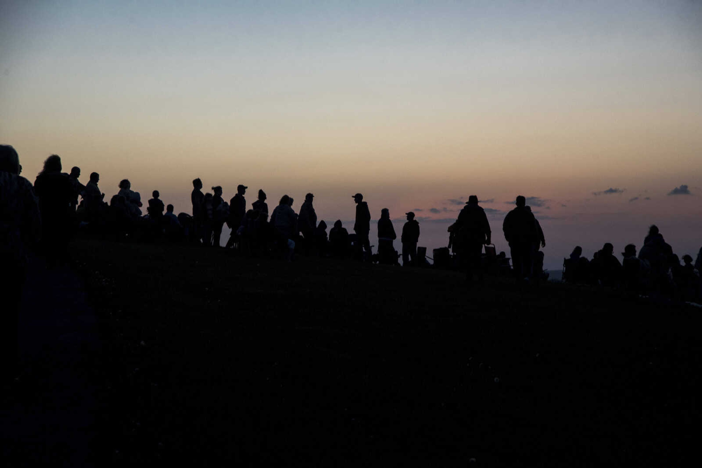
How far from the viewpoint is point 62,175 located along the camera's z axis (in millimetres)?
13234

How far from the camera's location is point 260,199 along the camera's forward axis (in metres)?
24.7

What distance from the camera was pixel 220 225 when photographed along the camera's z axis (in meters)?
27.0

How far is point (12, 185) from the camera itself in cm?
657

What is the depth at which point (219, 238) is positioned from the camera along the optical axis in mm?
27391

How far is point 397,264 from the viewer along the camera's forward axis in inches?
1102

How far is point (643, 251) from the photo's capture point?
20781 mm

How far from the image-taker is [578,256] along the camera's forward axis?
31609 mm

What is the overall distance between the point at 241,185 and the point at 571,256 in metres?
14.4

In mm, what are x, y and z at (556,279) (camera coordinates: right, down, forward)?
(8826, 1947, 33031)

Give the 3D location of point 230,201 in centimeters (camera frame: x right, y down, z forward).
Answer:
(-414, -114, 2656)

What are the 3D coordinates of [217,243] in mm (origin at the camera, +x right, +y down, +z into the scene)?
(-4757, 332, 27406)

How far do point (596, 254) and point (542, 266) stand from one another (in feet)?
7.70
